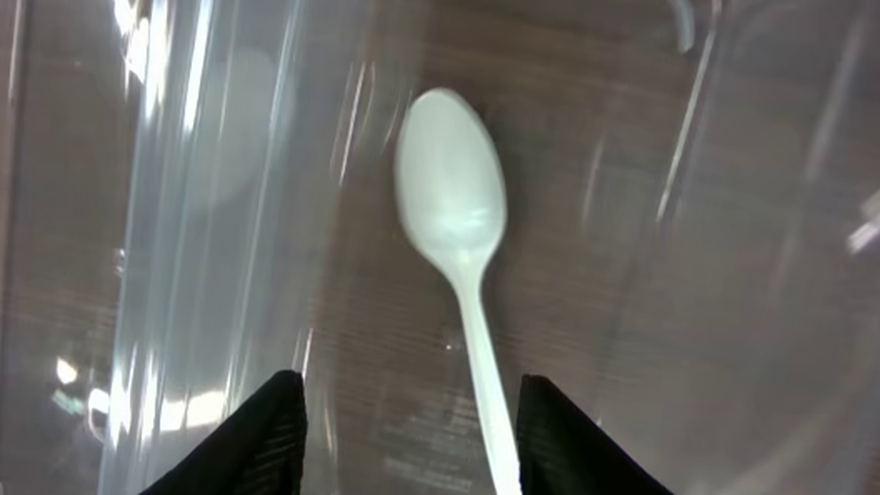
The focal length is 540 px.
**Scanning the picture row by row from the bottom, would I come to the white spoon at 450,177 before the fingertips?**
no

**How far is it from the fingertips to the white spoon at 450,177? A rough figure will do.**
10 centimeters

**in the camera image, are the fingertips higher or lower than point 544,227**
lower

